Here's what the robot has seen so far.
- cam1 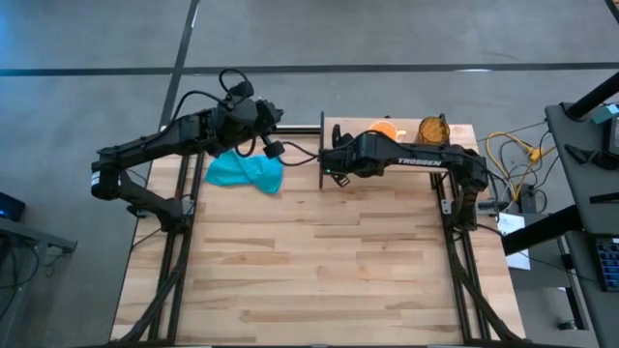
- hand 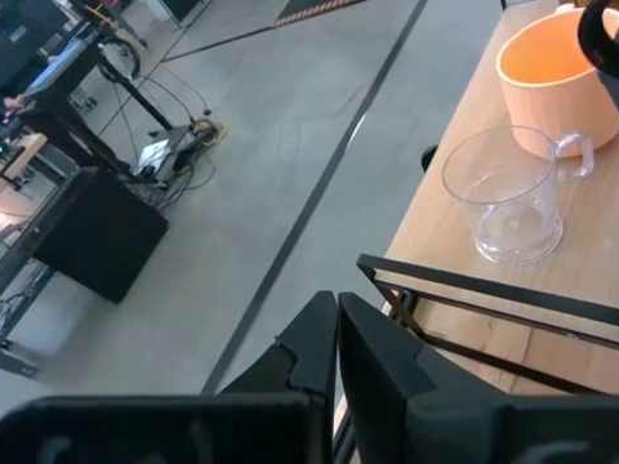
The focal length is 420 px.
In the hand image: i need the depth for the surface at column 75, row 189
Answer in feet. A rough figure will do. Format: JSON {"answer_ft": 8}
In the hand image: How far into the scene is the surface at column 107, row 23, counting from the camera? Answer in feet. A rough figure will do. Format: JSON {"answer_ft": 8}
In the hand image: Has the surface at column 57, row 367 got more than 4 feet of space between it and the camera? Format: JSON {"answer": true}
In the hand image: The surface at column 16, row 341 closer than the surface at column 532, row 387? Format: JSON {"answer": false}
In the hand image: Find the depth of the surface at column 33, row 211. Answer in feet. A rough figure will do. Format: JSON {"answer_ft": 9}
